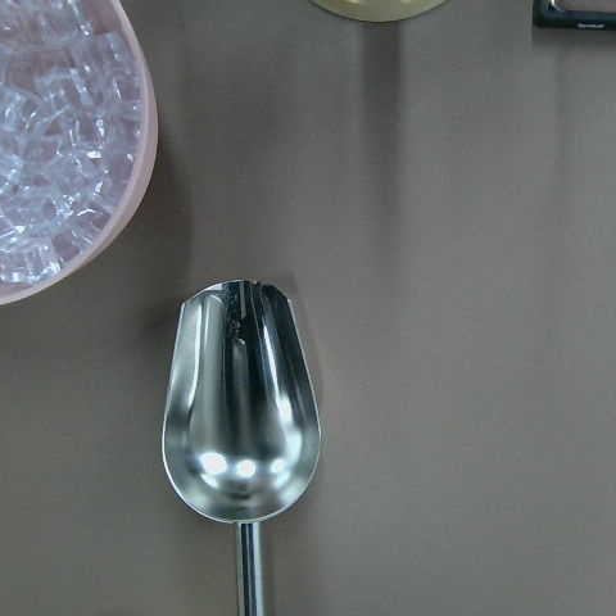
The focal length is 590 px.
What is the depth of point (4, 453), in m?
0.406
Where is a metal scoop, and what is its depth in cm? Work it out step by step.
Pixel: (240, 433)
Edge pixels: (163, 439), (317, 456)
Size in pixels = √((317 − 163)² + (456 − 439)²) = 155 px
True size ≈ 9.6 cm
Distance from the camera = focal length × true size / size in pixels = 590 × 9.6 / 155 = 36.5 cm
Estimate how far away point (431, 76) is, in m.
0.378
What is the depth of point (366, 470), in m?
0.403
